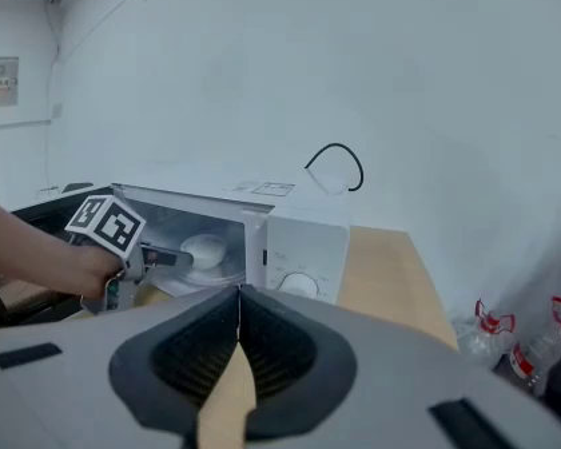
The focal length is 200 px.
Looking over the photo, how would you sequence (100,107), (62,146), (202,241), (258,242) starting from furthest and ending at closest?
(62,146) > (100,107) > (202,241) > (258,242)

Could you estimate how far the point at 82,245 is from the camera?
0.636 ft

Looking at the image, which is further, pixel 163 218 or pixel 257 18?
pixel 257 18

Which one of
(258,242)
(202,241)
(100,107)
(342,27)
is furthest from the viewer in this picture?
(100,107)

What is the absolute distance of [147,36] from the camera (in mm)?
621

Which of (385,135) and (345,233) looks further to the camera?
(385,135)

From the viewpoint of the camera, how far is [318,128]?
65.2 cm

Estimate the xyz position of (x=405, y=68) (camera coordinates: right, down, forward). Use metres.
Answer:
(0.436, -0.476, 0.500)

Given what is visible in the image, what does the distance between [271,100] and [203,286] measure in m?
0.649

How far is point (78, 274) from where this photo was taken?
0.584ft

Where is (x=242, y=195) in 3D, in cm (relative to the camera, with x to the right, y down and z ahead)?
(-4.8, -3.6, 24.9)

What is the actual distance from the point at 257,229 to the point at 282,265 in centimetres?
5.5

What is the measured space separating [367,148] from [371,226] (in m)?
0.275

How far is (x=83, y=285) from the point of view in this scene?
0.610 ft

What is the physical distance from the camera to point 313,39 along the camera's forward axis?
0.525 m

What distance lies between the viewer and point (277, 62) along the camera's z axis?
58.4 cm

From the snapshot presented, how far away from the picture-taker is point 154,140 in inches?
33.38

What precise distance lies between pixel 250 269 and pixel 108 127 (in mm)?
1399

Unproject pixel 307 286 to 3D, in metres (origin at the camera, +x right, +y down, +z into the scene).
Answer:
(0.028, 0.063, 0.209)

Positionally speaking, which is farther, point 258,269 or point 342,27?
point 342,27

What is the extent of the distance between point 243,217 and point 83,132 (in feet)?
5.857

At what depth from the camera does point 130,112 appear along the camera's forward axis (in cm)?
82.3

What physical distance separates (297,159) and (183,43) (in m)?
0.764
